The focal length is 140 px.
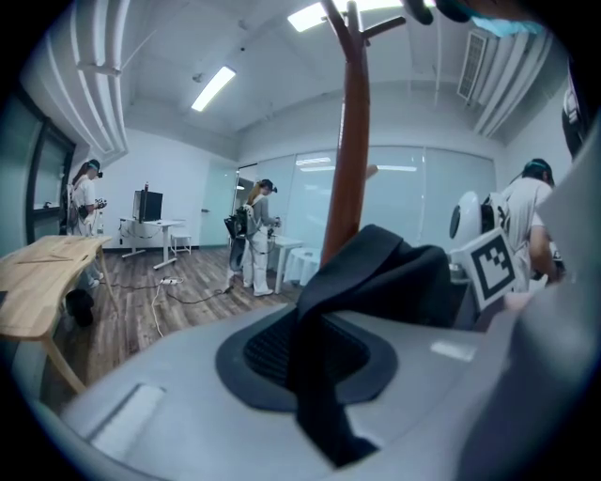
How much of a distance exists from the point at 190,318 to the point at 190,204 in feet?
9.925

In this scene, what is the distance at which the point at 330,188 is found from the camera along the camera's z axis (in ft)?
7.693

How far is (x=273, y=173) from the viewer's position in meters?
3.061

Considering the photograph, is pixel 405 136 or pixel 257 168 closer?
pixel 405 136

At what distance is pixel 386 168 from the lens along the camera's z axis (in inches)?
73.23

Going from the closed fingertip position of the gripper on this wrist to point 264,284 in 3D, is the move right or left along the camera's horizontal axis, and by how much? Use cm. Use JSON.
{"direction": "left", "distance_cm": 55.4}

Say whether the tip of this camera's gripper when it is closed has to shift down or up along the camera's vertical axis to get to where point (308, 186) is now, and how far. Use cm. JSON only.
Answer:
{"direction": "up", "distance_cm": 99.8}

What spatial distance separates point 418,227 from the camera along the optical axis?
1.639 metres

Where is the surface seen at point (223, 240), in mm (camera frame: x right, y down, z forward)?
(-2359, 102, 3985)

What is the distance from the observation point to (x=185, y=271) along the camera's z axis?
6.922 ft

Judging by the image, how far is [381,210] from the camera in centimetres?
191.7

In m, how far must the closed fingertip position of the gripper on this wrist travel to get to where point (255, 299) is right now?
2.032

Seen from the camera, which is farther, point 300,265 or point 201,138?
point 201,138

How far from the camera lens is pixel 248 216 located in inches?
73.03

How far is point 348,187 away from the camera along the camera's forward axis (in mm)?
120

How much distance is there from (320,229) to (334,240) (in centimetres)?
232.8

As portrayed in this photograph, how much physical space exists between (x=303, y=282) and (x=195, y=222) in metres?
3.454

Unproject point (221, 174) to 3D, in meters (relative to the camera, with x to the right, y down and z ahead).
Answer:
(-2.308, -1.792, 3.554)

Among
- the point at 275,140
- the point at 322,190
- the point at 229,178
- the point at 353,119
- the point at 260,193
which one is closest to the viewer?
the point at 353,119

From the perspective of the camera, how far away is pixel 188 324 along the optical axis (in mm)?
1095

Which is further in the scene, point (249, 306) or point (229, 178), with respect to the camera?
point (229, 178)

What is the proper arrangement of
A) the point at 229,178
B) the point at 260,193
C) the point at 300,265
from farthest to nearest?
the point at 229,178
the point at 260,193
the point at 300,265

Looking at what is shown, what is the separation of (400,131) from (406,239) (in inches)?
67.63

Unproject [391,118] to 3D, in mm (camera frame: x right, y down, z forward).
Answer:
(1501, -1984, 1730)

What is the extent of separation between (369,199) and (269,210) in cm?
204.6

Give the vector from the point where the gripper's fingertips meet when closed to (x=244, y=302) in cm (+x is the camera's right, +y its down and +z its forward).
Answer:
(-77.9, 83.1, 163.0)

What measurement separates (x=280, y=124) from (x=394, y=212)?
10.744 ft
